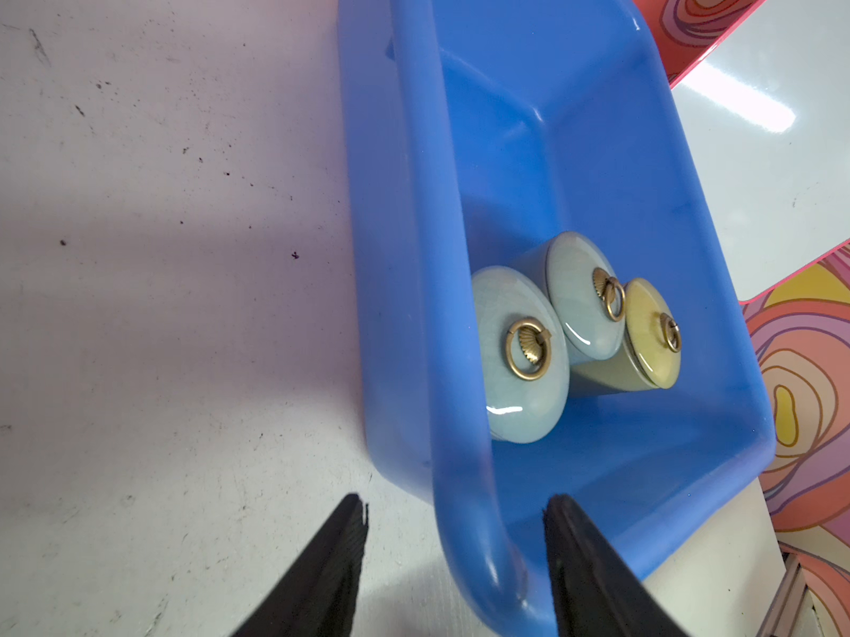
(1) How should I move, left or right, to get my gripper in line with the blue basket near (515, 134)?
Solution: Should be right.
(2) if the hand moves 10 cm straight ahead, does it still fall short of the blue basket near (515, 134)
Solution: Yep.
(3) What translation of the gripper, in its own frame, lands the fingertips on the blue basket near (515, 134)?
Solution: Move 6.5 cm right, 7.6 cm up and 36.1 cm forward.
